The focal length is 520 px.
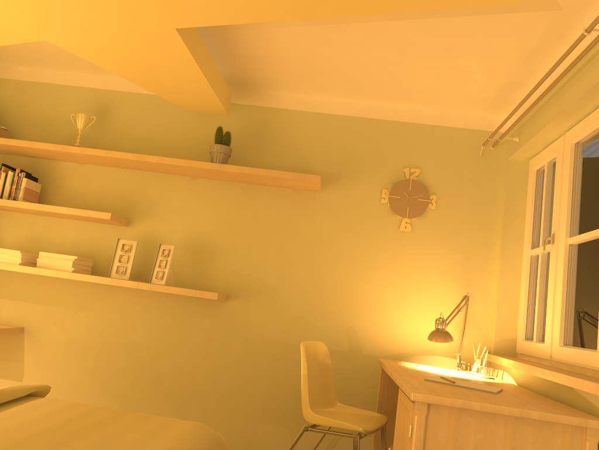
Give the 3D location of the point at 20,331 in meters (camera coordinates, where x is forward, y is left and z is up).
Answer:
(3.44, 1.85, -0.71)

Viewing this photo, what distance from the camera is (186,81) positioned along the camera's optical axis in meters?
3.02

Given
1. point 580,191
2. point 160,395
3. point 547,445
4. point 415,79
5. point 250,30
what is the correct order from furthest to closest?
1. point 160,395
2. point 415,79
3. point 250,30
4. point 580,191
5. point 547,445

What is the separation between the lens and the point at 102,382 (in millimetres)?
3392

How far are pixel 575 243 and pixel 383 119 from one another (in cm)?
149

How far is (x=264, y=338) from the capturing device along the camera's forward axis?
133 inches

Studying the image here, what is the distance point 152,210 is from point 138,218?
113 millimetres

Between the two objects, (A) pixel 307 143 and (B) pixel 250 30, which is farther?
(A) pixel 307 143

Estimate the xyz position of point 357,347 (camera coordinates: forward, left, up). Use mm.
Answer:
(3327, -370, -786)

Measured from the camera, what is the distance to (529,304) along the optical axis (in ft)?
10.3

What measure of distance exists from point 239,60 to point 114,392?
2268mm

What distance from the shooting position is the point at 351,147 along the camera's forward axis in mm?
3548

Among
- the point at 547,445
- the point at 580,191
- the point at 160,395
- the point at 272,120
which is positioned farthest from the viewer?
the point at 272,120

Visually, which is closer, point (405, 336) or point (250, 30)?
point (250, 30)

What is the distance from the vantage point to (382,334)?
3332mm

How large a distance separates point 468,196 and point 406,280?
697 mm

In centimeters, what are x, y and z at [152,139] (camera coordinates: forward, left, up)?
(365, 103, 60)

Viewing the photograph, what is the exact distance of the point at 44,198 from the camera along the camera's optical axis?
3.63m

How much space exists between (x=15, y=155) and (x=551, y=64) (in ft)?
11.5

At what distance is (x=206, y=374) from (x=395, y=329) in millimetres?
1254

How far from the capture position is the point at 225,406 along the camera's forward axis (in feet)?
10.9

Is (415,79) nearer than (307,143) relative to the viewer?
Yes

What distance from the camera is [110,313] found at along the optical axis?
3.46m
